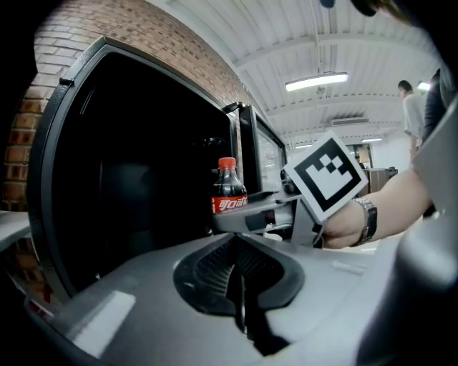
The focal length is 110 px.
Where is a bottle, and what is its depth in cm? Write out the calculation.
Pixel: (229, 189)
Endpoints: (212, 185), (244, 185)
Size in pixels = 244 - 212 = 32 px
Actual size ≈ 4.8 cm
Distance from the camera = focal length * actual size / size in pixels = 110 * 4.8 / 32 = 16.5 cm
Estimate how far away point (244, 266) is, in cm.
9.0
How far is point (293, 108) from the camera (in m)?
2.336
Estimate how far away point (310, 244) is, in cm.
9.1
